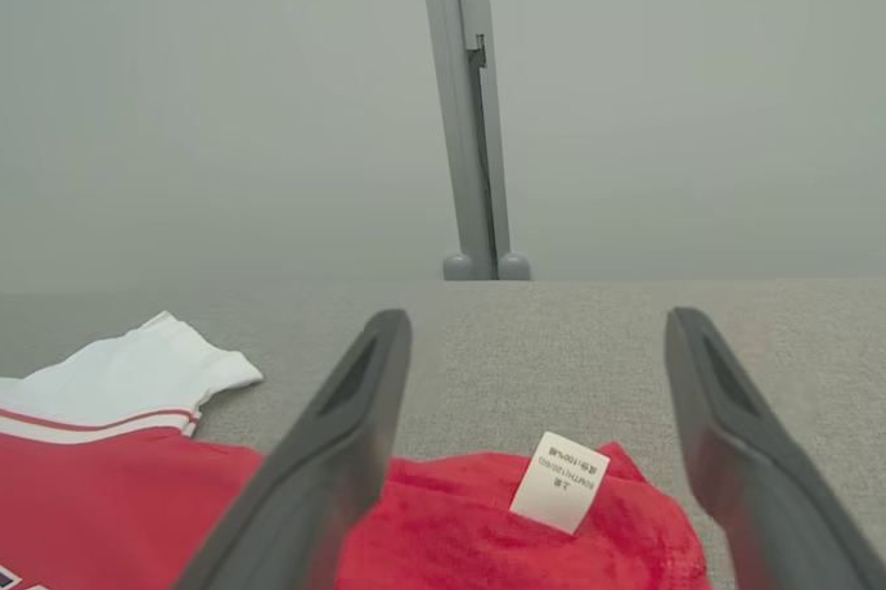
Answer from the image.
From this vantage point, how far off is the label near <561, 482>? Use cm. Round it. 22
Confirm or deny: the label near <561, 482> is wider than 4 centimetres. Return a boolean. False
